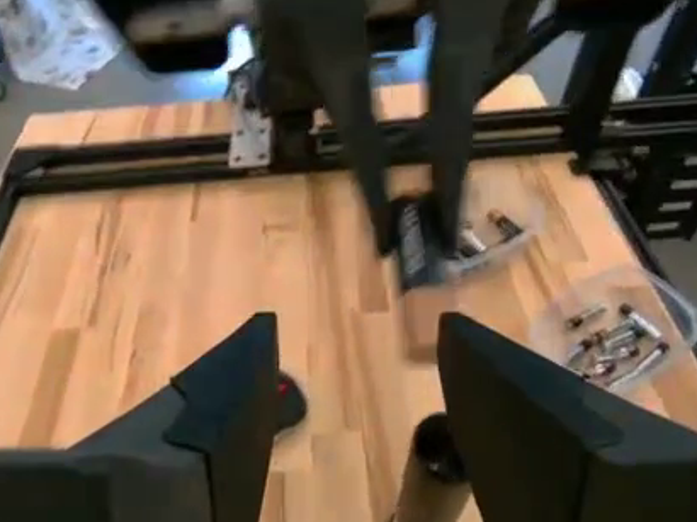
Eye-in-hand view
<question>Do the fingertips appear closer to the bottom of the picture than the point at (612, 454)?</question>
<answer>no</answer>
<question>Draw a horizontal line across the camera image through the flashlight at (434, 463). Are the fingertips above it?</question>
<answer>yes</answer>
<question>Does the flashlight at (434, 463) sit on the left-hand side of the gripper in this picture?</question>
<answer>no</answer>
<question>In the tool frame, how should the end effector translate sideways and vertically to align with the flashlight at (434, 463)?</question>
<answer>2.0in to the right and 5.6in down</answer>
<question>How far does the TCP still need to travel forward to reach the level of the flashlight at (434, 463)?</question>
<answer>5.0in</answer>
